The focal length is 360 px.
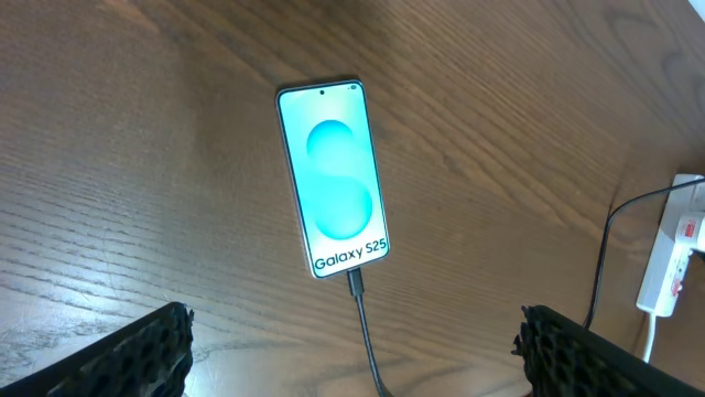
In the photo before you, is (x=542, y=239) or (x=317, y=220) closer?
(x=317, y=220)

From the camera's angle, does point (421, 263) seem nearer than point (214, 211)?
No

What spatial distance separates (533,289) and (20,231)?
0.453m

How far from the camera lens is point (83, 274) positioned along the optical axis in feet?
0.720

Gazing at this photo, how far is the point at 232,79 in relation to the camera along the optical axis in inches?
9.62

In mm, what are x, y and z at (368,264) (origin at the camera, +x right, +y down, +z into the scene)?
(11, 55, 307)

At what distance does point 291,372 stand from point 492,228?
23.5 cm

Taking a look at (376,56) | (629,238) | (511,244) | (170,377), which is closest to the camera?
(170,377)

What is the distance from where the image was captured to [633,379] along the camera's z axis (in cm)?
6.0

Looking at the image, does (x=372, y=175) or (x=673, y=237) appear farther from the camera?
(x=673, y=237)

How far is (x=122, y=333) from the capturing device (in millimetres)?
76

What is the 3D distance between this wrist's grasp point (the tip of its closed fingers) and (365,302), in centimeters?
22.2

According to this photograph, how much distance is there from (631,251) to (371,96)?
1.454ft

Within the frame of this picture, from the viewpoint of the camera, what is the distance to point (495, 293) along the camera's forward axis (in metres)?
0.379

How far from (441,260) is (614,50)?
1.101 ft

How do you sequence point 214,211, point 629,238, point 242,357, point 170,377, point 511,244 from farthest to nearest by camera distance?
point 629,238 > point 511,244 > point 242,357 > point 214,211 > point 170,377

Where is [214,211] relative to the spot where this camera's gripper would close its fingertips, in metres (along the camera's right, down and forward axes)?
(-0.097, -0.026, 0.153)

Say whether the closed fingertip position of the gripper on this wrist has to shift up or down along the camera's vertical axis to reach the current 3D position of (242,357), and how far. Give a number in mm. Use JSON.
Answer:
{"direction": "down", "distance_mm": 86}

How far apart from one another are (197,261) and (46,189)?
0.096m

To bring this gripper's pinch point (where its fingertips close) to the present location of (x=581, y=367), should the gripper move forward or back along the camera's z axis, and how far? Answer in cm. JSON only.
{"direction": "back", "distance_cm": 2.2}

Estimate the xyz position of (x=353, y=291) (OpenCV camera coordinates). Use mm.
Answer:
(-2, 77, 299)

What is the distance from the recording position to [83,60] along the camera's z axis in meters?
0.208

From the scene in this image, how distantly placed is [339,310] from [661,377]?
257mm

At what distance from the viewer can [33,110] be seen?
0.201m

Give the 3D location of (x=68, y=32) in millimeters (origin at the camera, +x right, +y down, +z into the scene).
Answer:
(-165, -96, 204)

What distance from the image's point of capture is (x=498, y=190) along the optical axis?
1.196 ft

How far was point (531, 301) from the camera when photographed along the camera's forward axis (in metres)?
0.406
